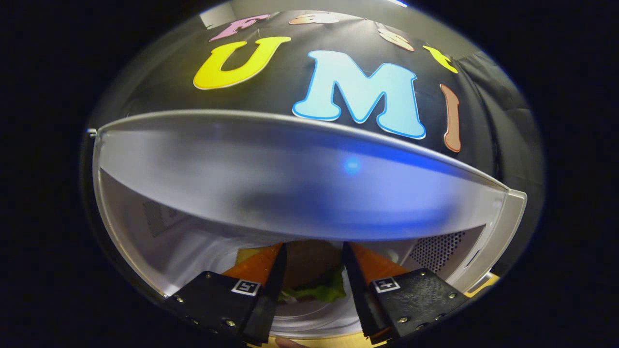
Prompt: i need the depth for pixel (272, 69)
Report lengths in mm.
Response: 309 mm.

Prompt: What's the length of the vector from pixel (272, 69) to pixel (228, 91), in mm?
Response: 134 mm.

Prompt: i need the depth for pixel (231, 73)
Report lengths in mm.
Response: 299 mm.

